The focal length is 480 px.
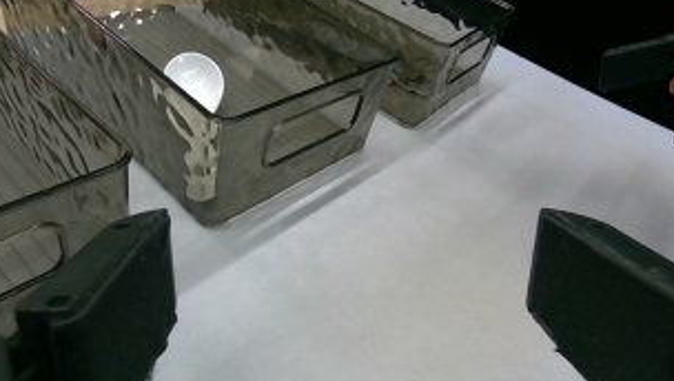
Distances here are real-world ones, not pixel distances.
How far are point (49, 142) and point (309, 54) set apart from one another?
0.197m

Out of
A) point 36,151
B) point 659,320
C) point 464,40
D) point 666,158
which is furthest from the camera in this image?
point 666,158

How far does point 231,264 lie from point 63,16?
18.5 centimetres

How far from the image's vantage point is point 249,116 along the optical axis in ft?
0.761

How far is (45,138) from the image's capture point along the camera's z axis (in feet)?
0.811

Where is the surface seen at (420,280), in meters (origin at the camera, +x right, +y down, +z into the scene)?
(0.048, 0.053, 0.283)

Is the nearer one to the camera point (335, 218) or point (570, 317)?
point (570, 317)

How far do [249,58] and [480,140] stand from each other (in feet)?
0.689

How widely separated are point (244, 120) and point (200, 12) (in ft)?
0.838

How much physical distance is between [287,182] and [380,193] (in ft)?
0.220

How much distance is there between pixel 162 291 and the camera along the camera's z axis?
91mm

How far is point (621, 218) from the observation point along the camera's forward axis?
0.383 meters

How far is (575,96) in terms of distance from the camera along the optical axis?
53.9 cm

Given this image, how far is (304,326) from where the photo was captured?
0.241 meters

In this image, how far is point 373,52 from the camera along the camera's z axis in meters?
0.332

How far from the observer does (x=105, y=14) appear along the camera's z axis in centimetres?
41.7

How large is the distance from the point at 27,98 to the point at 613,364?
273 millimetres

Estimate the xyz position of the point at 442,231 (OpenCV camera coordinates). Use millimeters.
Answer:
(69, 27, 319)

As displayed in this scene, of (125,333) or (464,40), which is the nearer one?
(125,333)

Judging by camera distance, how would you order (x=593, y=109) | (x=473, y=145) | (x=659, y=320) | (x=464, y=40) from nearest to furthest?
(x=659, y=320), (x=464, y=40), (x=473, y=145), (x=593, y=109)

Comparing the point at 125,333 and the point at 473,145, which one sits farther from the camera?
the point at 473,145

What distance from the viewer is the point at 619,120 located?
52.0 centimetres

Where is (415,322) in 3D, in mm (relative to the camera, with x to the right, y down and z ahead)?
(42, 71, 259)
